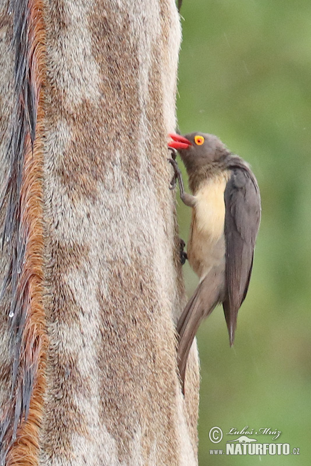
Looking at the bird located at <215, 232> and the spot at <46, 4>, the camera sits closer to the spot at <46, 4>.
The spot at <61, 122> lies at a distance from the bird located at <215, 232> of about 18.6 cm.
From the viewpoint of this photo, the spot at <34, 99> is 57.8 cm away.
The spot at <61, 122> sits 59.1 cm from the camera.
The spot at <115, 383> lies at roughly 59.6 cm from the camera.
